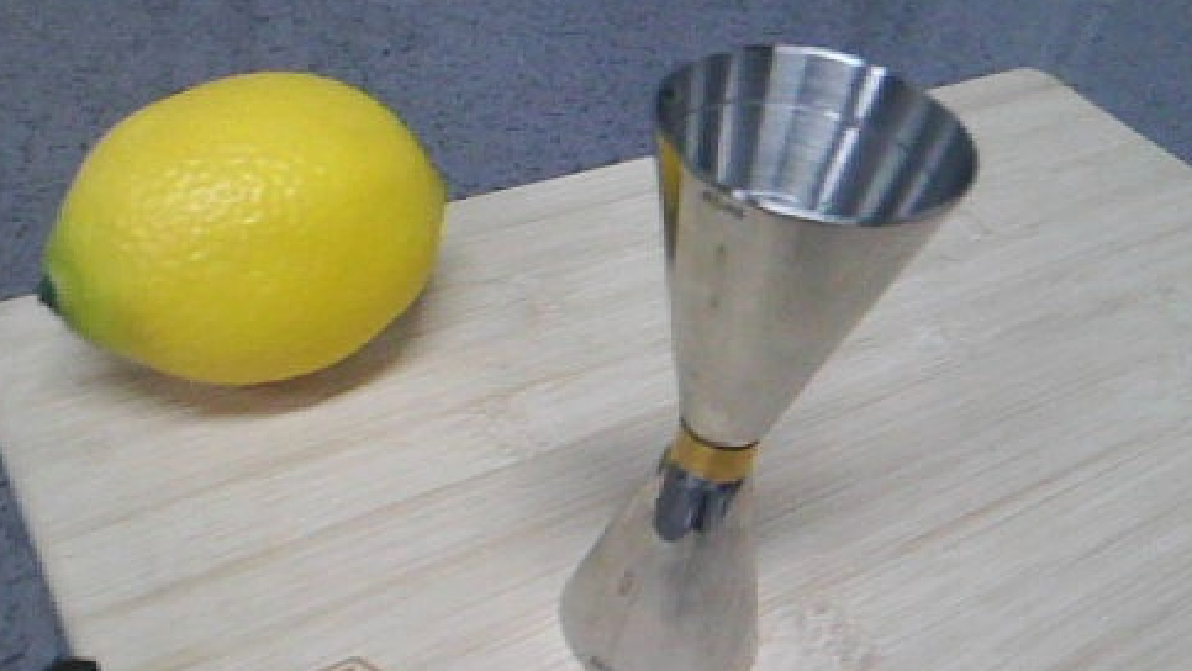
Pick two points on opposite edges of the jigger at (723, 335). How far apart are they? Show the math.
True size ≈ 12.2 cm
Endpoints: (578, 654), (850, 57)
Size in the image = sqrt((850 - 578)^2 + (654 - 57)^2) = 656 px
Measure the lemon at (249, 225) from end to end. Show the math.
True size ≈ 7.6 cm
Endpoints: (80, 165), (424, 288)
Size in the image = sqrt((424 - 80)^2 + (288 - 165)^2) = 365 px
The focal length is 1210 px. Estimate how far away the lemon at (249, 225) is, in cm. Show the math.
Depth = focal length * true size / size in the image = 1210 * 7.6 / 365 = 25.2 cm
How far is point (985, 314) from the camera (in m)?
0.342
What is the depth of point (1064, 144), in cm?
42.0
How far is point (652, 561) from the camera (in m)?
0.225
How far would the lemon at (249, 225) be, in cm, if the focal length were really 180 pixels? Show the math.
Depth = focal length * true size / size in the image = 180 * 7.6 / 365 = 3.7 cm
